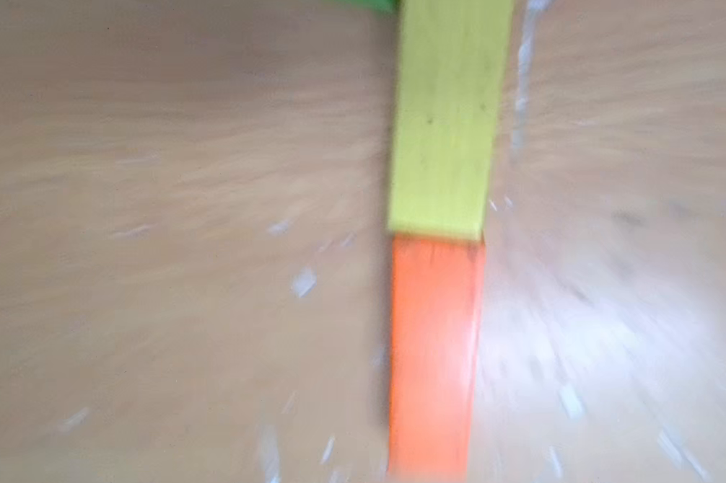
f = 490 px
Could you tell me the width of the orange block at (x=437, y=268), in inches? 1.2 in
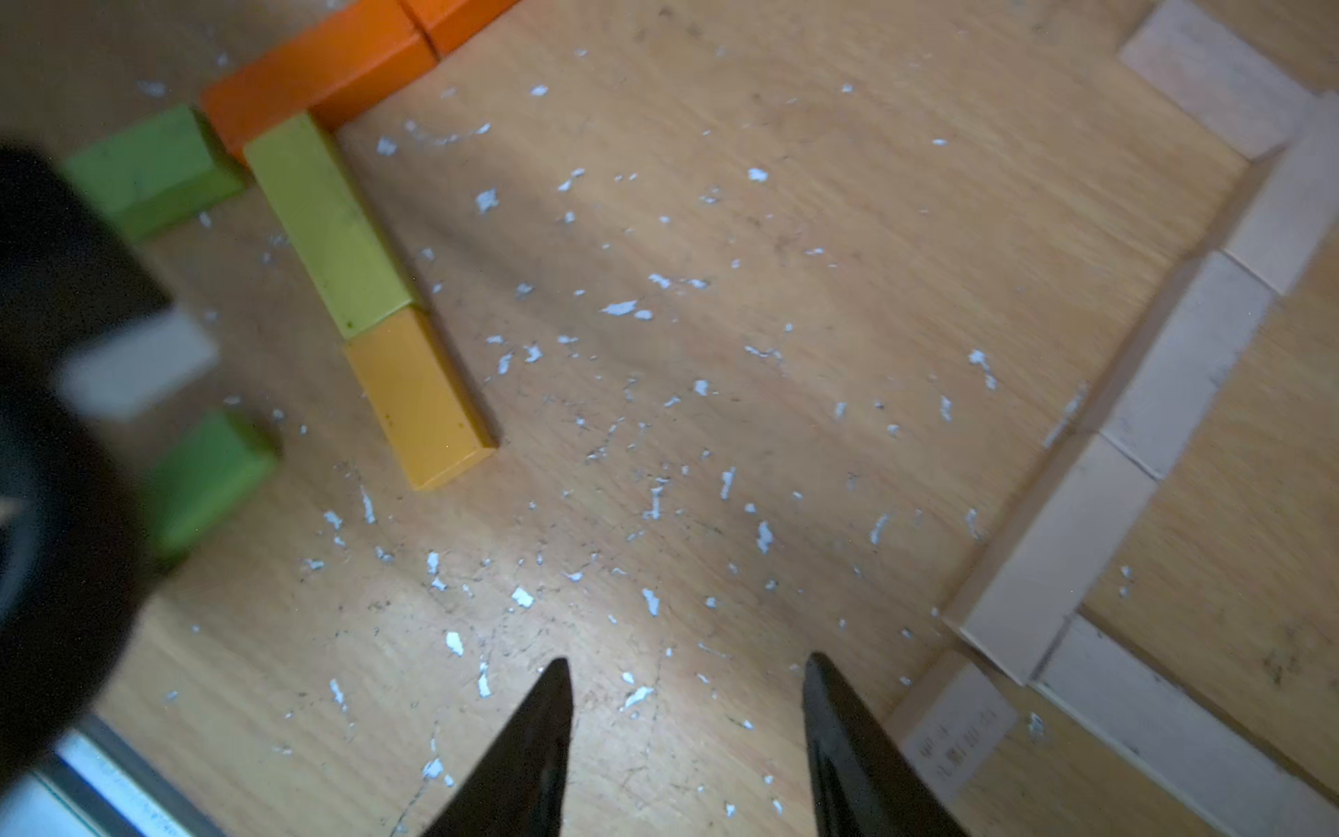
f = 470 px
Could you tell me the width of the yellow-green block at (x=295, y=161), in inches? 1.2 in
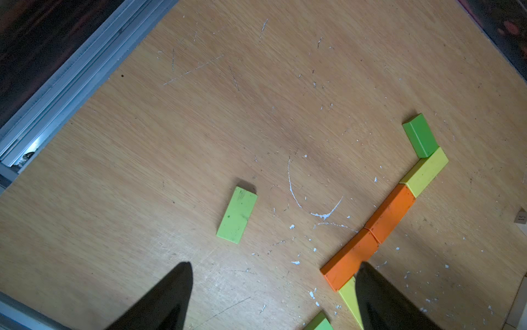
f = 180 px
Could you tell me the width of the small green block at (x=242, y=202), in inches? 1.2 in
